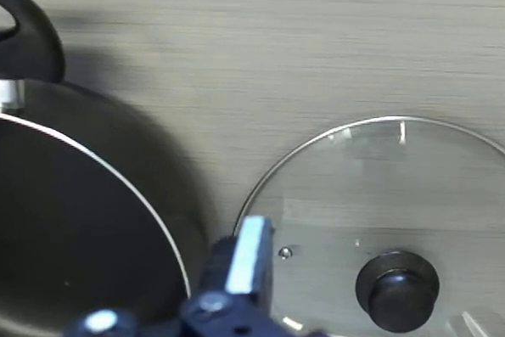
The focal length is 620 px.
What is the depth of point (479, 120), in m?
0.43
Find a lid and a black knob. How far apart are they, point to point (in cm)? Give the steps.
Lid: pixel (402, 203), depth: about 45.9 cm
Black knob: pixel (399, 277), depth: about 42.2 cm
Gap in the image plane: about 4.9 cm
Depth gap = 45.9 - 42.2 = 3.7 cm
Straight-line distance = sqrt(gap in the image plane^2 + depth gap^2) = sqrt(4.9^2 + 3.7^2) = 6.1 cm
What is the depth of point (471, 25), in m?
0.41
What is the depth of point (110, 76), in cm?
42.3
